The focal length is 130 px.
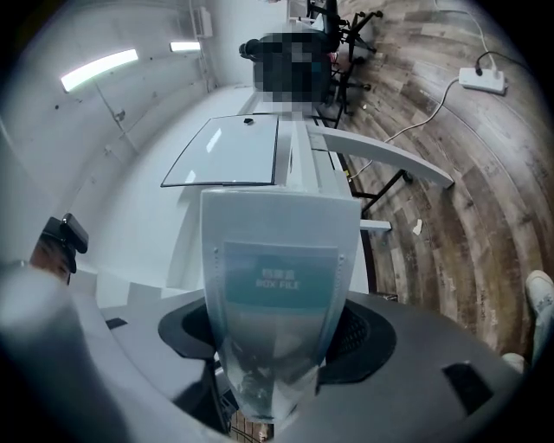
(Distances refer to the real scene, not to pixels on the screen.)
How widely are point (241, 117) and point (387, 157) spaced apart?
1625 millimetres

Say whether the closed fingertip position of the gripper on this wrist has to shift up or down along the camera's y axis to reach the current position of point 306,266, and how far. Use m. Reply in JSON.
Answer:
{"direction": "up", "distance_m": 0.033}

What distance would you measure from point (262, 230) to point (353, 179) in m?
1.591

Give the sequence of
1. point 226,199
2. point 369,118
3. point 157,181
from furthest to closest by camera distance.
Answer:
point 157,181, point 369,118, point 226,199

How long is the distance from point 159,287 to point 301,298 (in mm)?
995

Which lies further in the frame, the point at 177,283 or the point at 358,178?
the point at 358,178

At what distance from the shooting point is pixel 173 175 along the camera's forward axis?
86.7 cm

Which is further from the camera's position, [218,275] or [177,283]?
[177,283]

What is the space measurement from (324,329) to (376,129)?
1.422 metres

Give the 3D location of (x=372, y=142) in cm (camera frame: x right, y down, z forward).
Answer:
(29.0, -23.9, 29.9)

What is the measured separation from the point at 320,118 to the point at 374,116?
0.703 metres

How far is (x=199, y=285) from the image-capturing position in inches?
31.87

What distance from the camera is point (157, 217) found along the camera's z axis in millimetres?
865

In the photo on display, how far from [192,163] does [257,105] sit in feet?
7.807

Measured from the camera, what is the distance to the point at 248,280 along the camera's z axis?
0.198ft

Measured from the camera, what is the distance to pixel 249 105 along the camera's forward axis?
6.988 feet

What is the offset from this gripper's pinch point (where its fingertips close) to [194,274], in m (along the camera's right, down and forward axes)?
(-0.585, 0.331, 0.732)

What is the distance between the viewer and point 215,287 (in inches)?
2.46

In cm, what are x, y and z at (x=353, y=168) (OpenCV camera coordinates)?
(87.9, -60.8, 127.2)

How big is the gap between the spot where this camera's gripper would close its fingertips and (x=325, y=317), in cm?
5.7

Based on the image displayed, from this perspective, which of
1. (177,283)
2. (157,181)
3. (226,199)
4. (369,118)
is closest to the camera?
(226,199)

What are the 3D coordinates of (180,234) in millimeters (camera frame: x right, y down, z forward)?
(-683, 83, 826)

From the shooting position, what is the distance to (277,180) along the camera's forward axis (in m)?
1.232

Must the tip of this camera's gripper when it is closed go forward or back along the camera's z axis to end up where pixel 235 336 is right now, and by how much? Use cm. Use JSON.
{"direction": "back", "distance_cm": 3.9}

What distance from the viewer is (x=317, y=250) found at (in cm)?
5.7

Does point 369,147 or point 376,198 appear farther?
point 376,198

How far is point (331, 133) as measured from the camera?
0.966 ft
